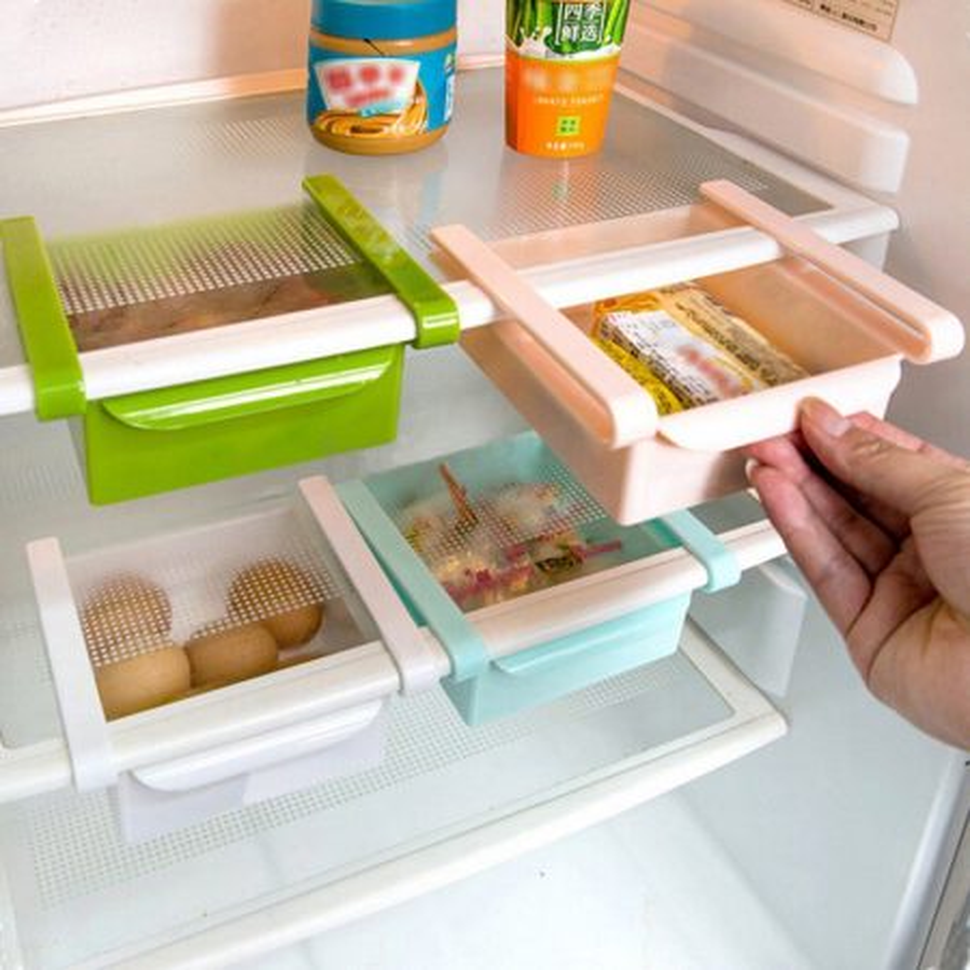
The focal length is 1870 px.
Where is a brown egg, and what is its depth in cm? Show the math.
Pixel: (143, 680)
Opposite edges: (102, 697), (188, 662)
Span in the image = √((188 - 102)² + (697 - 662)²) = 93 px
Real span ≈ 4.5 cm
Depth = focal length · real span / span in the image = 1870 · 4.5 / 93 = 90.5 cm
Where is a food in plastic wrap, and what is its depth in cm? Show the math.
Pixel: (688, 348)
Opposite edges: (593, 320), (805, 376)
Span in the image = √((805 - 593)² + (376 - 320)²) = 219 px
Real span ≈ 10.7 cm
Depth = focal length · real span / span in the image = 1870 · 10.7 / 219 = 91.4 cm
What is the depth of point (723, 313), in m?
0.955
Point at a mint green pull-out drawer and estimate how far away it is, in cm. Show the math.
Pixel: (576, 516)
Opposite edges: (343, 503), (680, 632)
Span in the image = √((680 - 343)² + (632 - 503)²) = 361 px
Real span ≈ 19.2 cm
Depth = focal length · real span / span in the image = 1870 · 19.2 / 361 = 99.5 cm
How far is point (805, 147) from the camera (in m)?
1.039
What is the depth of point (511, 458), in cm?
108.8
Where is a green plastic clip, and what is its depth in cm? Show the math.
Pixel: (389, 261)
Opposite edges: (313, 175), (455, 339)
Span in the image = √((455 - 313)² + (339 - 175)²) = 217 px
Real span ≈ 10.2 cm
Depth = focal length · real span / span in the image = 1870 · 10.2 / 217 = 87.9 cm
